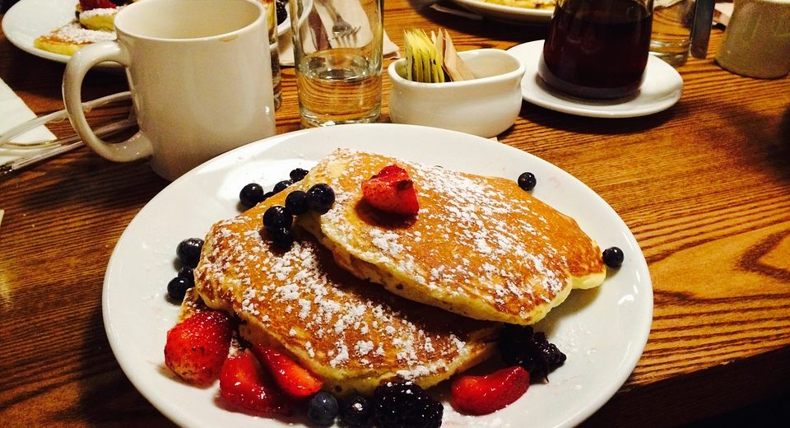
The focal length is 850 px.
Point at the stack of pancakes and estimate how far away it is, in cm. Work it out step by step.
Position in the image: (396, 275)
Endpoints: (198, 291), (600, 255)
Size in pixels = sqrt((600 - 198)^2 + (291 - 255)^2) = 404 px
Real size: about 19.1 cm
Depth = focal length * real size / size in pixels = 850 * 19.1 / 404 = 40.2 cm
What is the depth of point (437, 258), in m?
0.40
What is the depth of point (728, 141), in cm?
60.1
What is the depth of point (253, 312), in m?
0.39
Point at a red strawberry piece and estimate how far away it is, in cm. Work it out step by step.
Position in the image: (489, 390)
Endpoints: (452, 402), (528, 379)
Size in pixels = sqrt((528 - 452)^2 + (402 - 379)^2) = 79 px
Real size: about 3.5 cm
Depth = focal length * real size / size in pixels = 850 * 3.5 / 79 = 37.7 cm
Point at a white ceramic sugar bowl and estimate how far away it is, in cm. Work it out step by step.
Position in the image: (462, 96)
Endpoints: (389, 104), (519, 88)
Size in pixels = sqrt((519 - 389)^2 + (104 - 88)^2) = 131 px
Real size: about 8.9 cm
Depth = focal length * real size / size in pixels = 850 * 8.9 / 131 = 57.7 cm
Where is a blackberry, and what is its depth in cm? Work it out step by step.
Position in the image: (530, 351)
Endpoints: (501, 334), (559, 366)
Size in pixels = sqrt((559 - 501)^2 + (366 - 334)^2) = 66 px
Real size: about 3.0 cm
Depth = focal length * real size / size in pixels = 850 * 3.0 / 66 = 38.6 cm
